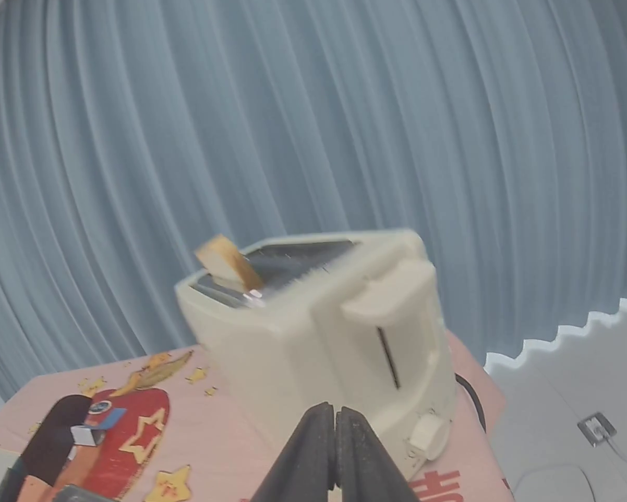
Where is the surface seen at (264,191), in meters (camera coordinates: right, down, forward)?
(-0.167, -0.200, 0.905)

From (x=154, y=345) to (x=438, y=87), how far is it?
1.521 meters

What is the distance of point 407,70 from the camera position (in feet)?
2.549

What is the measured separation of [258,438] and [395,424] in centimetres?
17.1

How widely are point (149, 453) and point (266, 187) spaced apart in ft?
2.601

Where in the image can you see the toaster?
(329, 329)

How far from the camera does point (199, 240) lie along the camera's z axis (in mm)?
979

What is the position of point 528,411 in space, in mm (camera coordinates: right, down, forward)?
(820, 613, 742)

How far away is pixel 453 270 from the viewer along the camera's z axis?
3.148ft

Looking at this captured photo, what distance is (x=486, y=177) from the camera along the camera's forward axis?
84.4 centimetres

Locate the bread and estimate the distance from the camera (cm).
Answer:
[225,262], 21.7 cm

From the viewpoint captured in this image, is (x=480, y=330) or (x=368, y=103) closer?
(x=368, y=103)

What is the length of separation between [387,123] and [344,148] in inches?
6.53

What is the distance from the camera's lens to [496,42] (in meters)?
0.693

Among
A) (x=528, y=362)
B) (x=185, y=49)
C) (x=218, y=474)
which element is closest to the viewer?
(x=218, y=474)

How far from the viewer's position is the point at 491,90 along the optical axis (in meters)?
0.746

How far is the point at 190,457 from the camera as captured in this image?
0.230 m

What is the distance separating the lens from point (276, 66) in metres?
0.821

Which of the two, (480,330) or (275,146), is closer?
(275,146)
